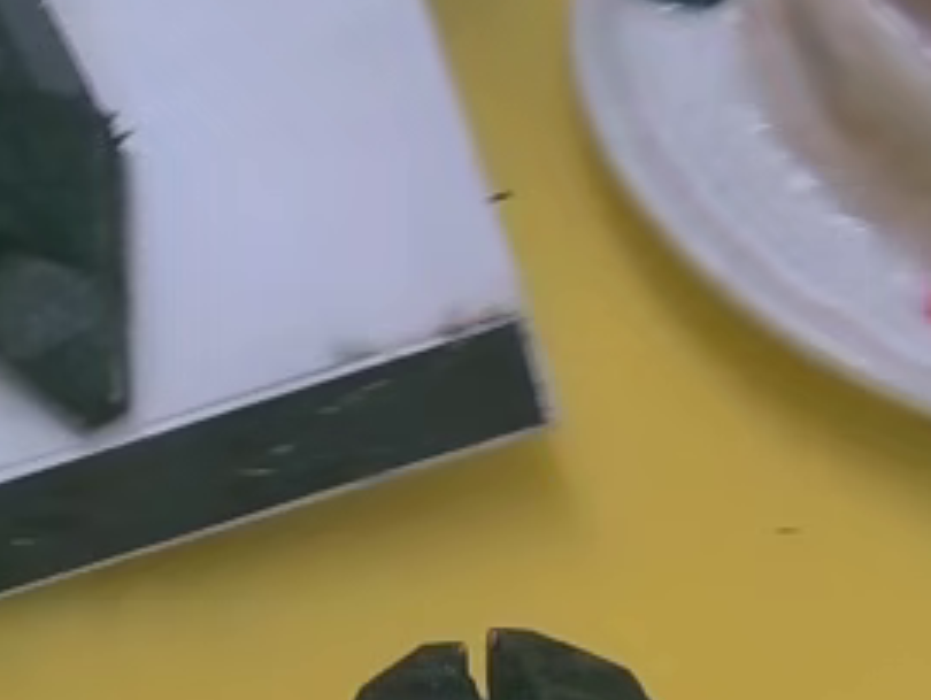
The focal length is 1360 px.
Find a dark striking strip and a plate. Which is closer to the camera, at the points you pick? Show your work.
Dark striking strip: pixel (449, 398), depth: about 13.7 cm
Plate: pixel (694, 150), depth: about 16.0 cm
Comparison: 13.7 < 16.0
Answer: dark striking strip
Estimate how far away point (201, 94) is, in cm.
14.5
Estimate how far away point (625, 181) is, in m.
0.164
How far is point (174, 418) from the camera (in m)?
0.135
